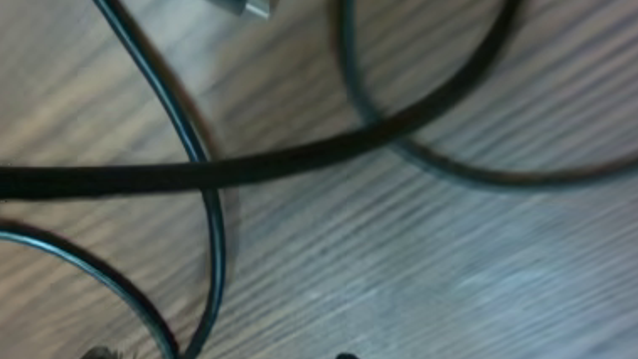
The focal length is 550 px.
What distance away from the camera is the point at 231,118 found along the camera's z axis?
16.1 cm

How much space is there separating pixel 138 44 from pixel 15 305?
0.111 metres

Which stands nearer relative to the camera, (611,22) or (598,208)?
(611,22)

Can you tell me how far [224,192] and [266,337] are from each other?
0.058 metres

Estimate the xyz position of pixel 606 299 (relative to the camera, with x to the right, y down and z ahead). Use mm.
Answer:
(90, 38, 189)

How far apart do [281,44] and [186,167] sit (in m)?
0.047

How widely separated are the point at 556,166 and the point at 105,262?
0.145 m

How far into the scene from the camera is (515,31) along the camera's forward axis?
0.153m

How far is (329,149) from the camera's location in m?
0.163

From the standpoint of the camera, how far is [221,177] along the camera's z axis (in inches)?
6.48

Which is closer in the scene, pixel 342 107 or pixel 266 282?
pixel 342 107

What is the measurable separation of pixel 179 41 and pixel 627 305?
163mm

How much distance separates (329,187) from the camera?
171mm

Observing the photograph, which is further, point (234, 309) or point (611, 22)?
point (234, 309)

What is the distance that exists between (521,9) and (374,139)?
5.0 centimetres

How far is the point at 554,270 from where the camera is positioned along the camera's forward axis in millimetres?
184

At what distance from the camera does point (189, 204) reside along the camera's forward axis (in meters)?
0.172

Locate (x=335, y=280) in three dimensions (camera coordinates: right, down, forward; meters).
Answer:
(0.005, 0.033, 0.184)

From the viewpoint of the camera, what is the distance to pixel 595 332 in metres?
0.194

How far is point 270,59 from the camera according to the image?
0.154 m

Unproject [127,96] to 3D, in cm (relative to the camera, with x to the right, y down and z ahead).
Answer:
(-5.7, -2.5, 15.7)
